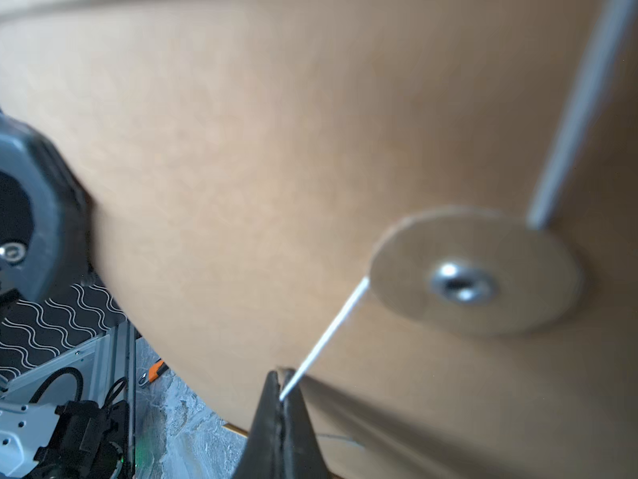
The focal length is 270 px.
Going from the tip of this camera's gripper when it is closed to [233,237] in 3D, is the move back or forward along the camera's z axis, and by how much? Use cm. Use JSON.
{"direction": "back", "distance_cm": 3.3}

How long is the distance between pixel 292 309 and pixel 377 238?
3.4 cm

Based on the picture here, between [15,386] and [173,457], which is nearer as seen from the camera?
[173,457]

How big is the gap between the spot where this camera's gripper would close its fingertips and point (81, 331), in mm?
737

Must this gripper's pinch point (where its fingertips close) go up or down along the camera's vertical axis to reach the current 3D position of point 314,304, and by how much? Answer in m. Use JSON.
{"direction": "up", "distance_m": 0.034}

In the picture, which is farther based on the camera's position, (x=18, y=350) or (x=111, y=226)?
(x=18, y=350)

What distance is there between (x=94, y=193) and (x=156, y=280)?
0.106ft

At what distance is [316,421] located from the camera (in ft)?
0.353

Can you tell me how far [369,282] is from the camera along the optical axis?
0.186 feet

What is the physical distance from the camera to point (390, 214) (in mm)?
47

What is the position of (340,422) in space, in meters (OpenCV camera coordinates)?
(0.007, 0.063, 0.101)

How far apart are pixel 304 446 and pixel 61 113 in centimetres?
9.5

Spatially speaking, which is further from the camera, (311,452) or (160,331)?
(160,331)

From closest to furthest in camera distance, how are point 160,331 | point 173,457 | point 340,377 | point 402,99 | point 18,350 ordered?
point 402,99, point 340,377, point 160,331, point 173,457, point 18,350

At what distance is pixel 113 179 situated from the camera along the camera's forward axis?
0.063 meters

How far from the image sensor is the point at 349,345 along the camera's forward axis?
0.240 ft

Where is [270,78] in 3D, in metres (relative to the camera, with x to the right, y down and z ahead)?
(-0.008, -0.023, 0.041)

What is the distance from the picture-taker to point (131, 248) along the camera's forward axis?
0.080 metres

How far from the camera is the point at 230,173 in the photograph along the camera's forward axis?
52 millimetres

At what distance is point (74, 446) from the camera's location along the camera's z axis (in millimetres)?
314

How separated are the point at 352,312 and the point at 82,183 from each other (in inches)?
3.23

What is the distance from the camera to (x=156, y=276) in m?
0.085

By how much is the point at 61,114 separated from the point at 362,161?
0.239ft

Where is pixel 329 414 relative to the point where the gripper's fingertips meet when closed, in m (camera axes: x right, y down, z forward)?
(0.016, 0.011, 0.005)

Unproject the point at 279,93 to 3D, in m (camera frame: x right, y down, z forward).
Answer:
(-0.006, -0.022, 0.041)

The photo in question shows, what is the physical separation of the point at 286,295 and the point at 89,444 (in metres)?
0.471

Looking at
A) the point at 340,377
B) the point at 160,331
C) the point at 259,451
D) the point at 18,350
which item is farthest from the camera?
the point at 18,350
